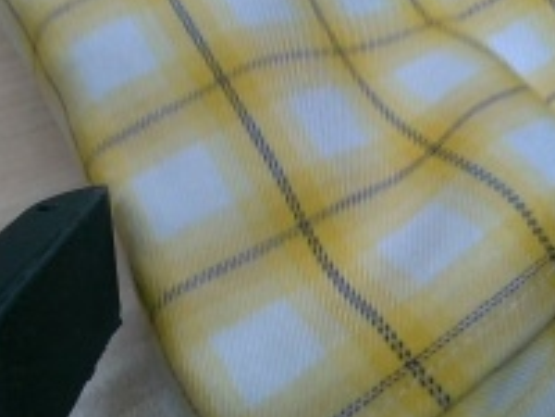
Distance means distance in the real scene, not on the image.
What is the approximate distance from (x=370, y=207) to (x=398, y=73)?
0.118ft

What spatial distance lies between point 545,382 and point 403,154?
0.152 ft

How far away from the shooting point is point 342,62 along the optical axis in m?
0.121

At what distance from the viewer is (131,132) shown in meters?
0.104

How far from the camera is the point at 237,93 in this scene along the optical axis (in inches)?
4.26

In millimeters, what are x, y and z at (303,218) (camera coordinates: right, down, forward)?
(5, 2, 102)

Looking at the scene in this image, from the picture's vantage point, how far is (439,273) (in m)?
0.100

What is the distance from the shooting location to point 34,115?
5.58 inches

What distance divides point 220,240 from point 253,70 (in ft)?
0.108

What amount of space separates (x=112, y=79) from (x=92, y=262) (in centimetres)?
3.9

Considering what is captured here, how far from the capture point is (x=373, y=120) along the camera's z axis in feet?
0.381

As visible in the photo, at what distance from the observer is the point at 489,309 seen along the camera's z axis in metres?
0.089

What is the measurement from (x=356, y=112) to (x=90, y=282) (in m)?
0.060

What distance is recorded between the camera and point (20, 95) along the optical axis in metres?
0.144

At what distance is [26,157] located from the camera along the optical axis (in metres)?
0.137

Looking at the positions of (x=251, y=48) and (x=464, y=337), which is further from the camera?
(x=251, y=48)

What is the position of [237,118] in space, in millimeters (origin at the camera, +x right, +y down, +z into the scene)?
(-7, -16, 106)

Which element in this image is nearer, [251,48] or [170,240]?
[170,240]

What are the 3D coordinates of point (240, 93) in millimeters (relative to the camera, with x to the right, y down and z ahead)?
(-7, -21, 108)

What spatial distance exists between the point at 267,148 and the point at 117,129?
1.03 inches
